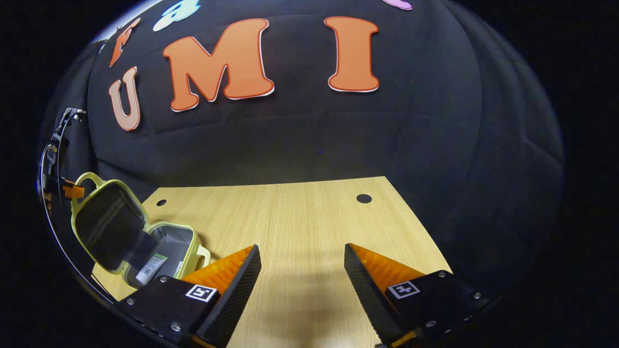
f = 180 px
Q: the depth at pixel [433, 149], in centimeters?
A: 59.2 cm
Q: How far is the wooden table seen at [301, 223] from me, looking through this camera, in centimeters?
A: 50.6 cm
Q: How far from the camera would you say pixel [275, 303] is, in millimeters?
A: 273 mm
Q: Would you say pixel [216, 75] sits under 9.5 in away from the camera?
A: no
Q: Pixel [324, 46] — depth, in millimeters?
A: 385 mm
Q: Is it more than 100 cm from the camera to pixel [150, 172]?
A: no
